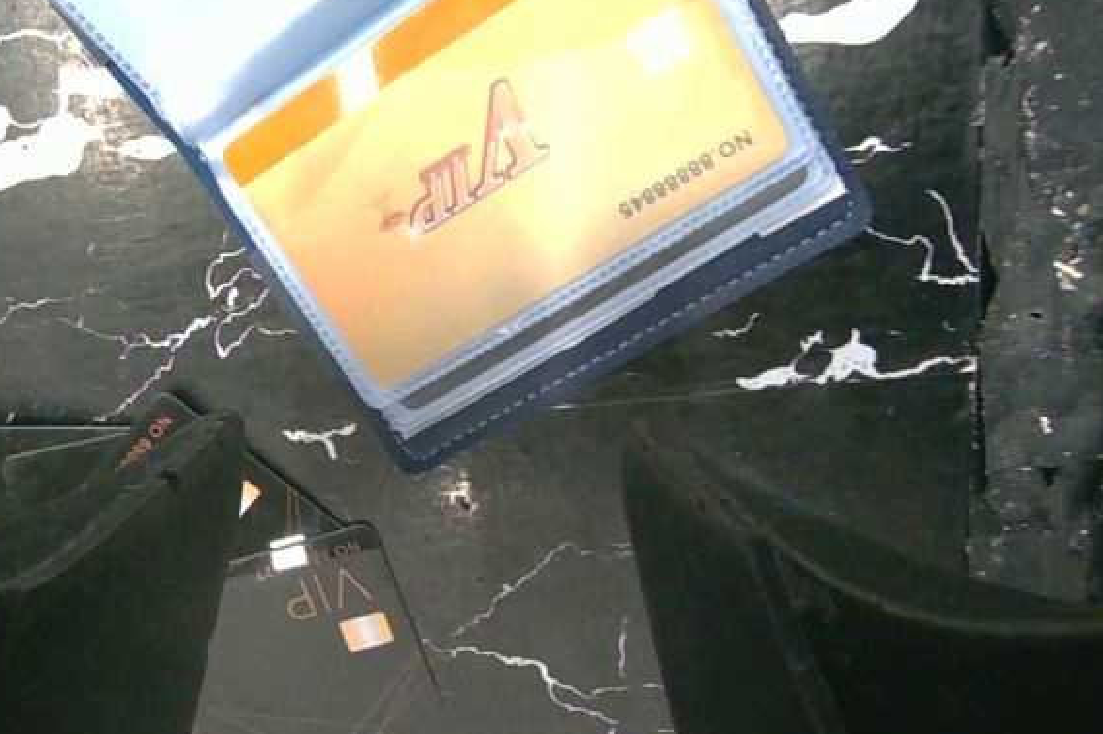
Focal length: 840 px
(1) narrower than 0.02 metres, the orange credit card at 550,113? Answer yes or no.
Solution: no
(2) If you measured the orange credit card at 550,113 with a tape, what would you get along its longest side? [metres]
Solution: 0.086
